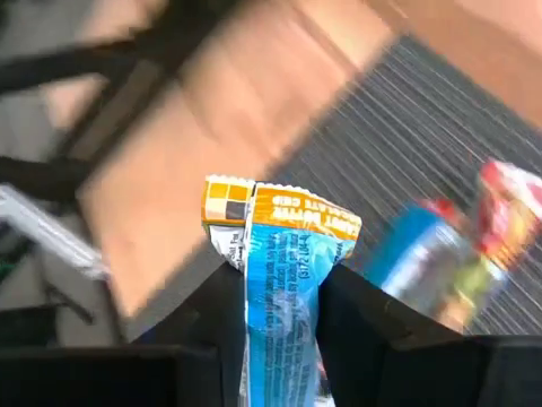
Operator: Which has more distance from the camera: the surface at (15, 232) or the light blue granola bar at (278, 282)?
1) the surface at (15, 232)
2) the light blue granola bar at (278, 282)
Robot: 1) the surface at (15, 232)
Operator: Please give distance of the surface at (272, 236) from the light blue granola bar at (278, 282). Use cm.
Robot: 1.1 cm
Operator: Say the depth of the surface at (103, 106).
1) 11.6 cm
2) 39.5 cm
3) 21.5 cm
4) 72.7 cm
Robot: 2) 39.5 cm
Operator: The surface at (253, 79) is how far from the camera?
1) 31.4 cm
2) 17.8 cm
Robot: 1) 31.4 cm
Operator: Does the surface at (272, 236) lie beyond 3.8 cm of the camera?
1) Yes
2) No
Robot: 1) Yes
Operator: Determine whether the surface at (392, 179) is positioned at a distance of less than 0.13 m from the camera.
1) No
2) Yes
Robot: 1) No
